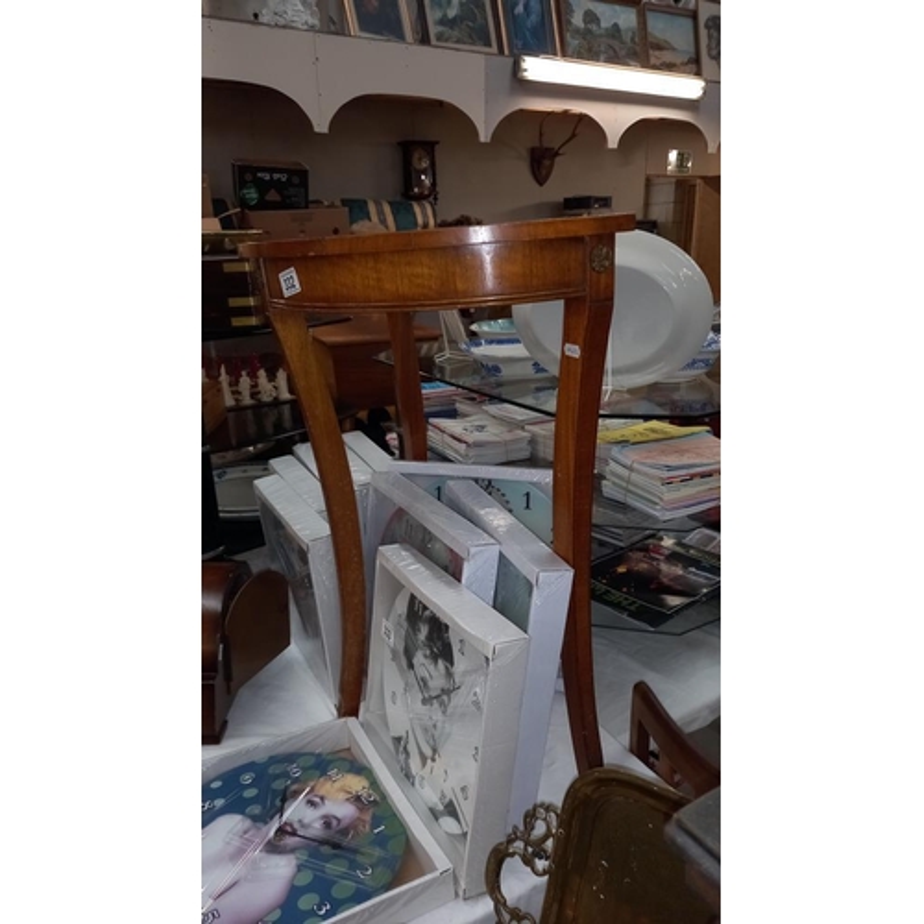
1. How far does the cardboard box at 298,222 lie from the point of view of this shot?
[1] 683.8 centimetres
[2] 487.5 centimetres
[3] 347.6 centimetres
[2]
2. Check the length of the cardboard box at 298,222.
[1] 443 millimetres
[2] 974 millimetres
[1]
